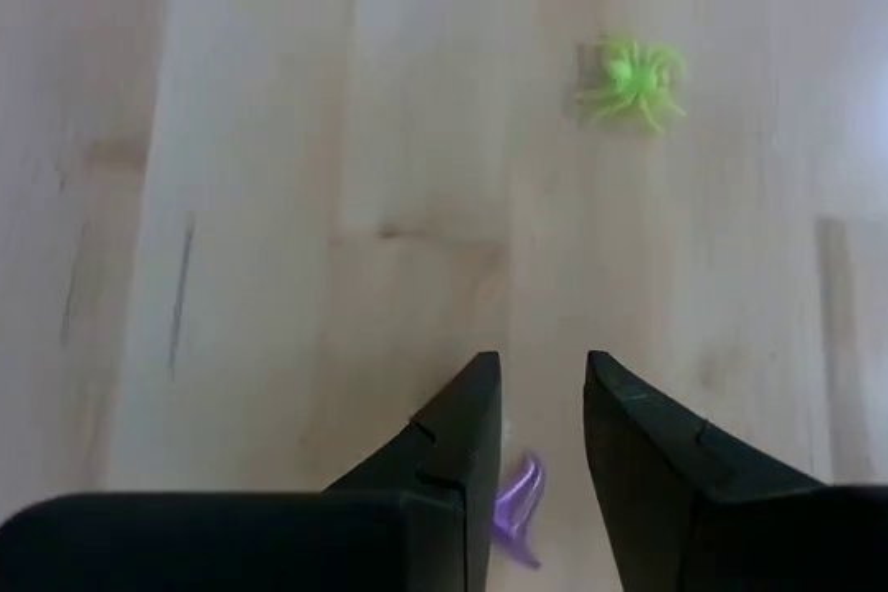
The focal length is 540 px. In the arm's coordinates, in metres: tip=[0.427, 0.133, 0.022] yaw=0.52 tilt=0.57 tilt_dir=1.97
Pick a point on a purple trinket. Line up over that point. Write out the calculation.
Purple trinket: at (517, 499)
Going straight down, the gripper lands at: (536, 387)
Gap right in the image ≈ -0.005 m
Gap up in the image ≈ -0.026 m
Image right, in the arm's axes = (cos(yaw), sin(yaw)) = (cos(0.52), sin(0.52)) = (0.868, 0.497)
Image up, in the arm's axes = (-sin(yaw), cos(yaw)) = (-0.497, 0.868)
Move = gap right * image right + gap up * image up = -0.005 * (0.868, 0.497) + (-0.026) * (-0.497, 0.868) = (0.009, -0.025) m
Goal = tip + move = (0.427, 0.133) + (0.009, -0.025) = (0.436, 0.108) m
Distance to move = sqrt(0.009^2 + (-0.025)^2) = 0.027 m
Lined up to begin with (within 0.02 m)? 0.027 >= 0.02, so no
